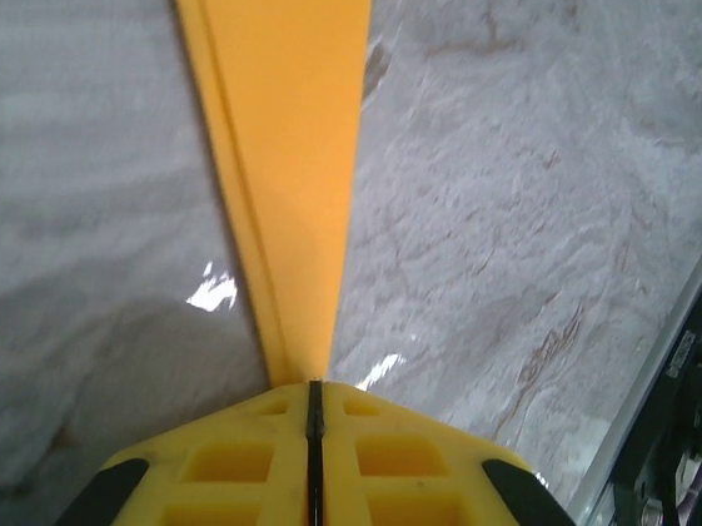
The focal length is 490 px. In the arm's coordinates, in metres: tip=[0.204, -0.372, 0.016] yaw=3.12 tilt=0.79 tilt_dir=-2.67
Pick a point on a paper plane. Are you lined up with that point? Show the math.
Paper plane: at (289, 113)
Going straight down, the gripper lands at: (300, 403)
Offset right in the picture ≈ -0.006 m
Offset up in the picture ≈ 0.055 m
Picture right, in the arm's axes = (cos(yaw), sin(yaw)) = (cos(3.12), sin(3.12)) = (-1.000, 0.022)
Picture up, in the arm's axes = (-sin(yaw), cos(yaw)) = (-0.022, -1.000)
Move = offset right × picture right + offset up × picture up = -0.006 × (-1.000, 0.022) + 0.055 × (-0.022, -1.000) = (0.005, -0.055) m
Goal = tip + move = (0.204, -0.372) + (0.005, -0.055) = (0.209, -0.427) m
Length of the move = √(0.005² + (-0.055)²) = 0.055 m
Lined up (within 0.02 m)? 0.055 ≥ 0.02, so no
